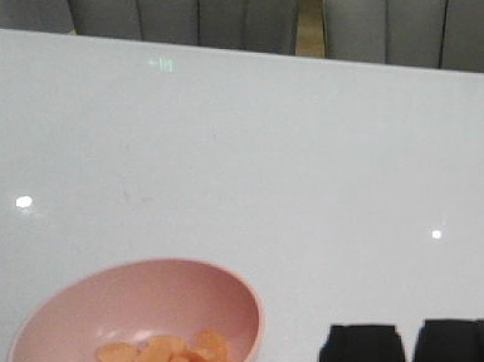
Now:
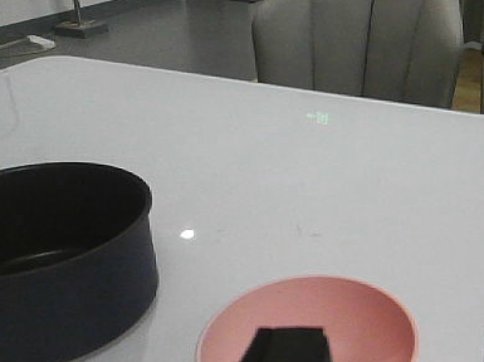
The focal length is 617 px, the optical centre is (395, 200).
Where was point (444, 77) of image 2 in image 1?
[284, 19]
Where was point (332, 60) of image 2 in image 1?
[160, 6]
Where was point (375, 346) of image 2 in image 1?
[217, 321]
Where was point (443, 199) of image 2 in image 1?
[286, 155]
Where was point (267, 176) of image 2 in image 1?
[89, 146]
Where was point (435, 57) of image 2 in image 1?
out of view
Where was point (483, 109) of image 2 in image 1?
[328, 53]
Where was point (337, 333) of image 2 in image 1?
[175, 313]
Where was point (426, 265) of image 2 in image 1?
[271, 227]
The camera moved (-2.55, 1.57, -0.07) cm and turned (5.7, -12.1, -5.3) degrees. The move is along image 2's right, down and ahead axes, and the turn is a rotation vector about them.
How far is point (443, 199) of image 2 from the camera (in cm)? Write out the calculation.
Same point in image 1: (286, 155)
Lens distortion: small
Corrected for the turn = (286, 155) rotated by (-5.7, 12.1, 5.3) degrees = (419, 213)
Shift in x = 419 - 443 = -24 px
Pixels from centre = 419 - 395 = 24 px
Depth = (focal length · move right - pixels from centre · move ahead) / shift = (617 · (-2.55) - 24 · (-0.07)) / (-24) = (-1573.35 - (-1.68)) / (-24) = -1571.67 / (-24) = 65.5 cm
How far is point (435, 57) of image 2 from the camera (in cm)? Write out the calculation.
Same point in image 1: out of view, so can't triangulate
Estimated depth ≈ 122.2 cm
